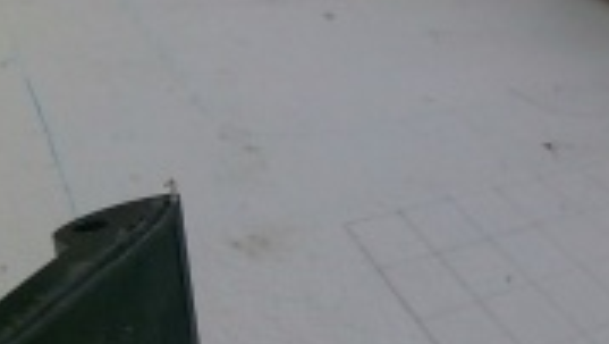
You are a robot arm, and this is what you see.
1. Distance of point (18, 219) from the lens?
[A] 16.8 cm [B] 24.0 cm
B
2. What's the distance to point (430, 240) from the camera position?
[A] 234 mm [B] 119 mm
A
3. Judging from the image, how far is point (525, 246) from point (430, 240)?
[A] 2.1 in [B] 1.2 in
B
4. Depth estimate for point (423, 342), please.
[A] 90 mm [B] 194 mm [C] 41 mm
B
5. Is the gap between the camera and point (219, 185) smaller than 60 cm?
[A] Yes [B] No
A
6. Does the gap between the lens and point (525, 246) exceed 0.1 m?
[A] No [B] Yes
B
